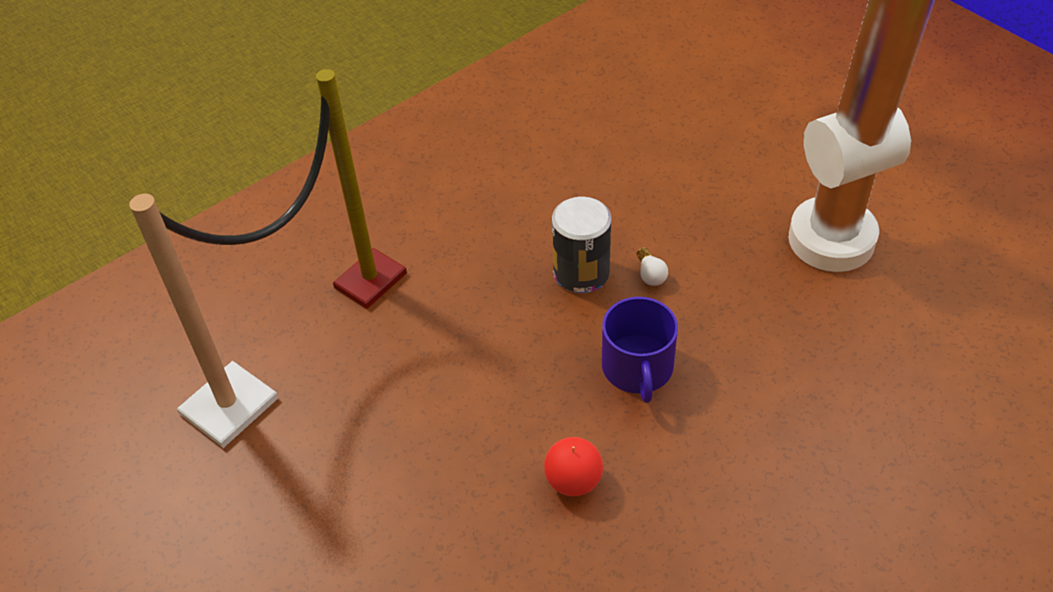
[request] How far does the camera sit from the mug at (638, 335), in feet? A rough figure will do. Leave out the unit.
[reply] 5
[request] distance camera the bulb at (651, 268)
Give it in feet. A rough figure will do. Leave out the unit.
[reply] 5
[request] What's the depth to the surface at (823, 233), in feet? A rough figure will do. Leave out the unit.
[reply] 5
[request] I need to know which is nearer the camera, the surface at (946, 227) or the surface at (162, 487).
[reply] surface at (162, 487)
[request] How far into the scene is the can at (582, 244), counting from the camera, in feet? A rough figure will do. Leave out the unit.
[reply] 5
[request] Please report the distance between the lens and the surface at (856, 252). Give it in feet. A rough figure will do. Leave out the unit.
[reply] 5
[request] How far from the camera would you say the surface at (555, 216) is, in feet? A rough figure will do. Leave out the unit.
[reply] 5
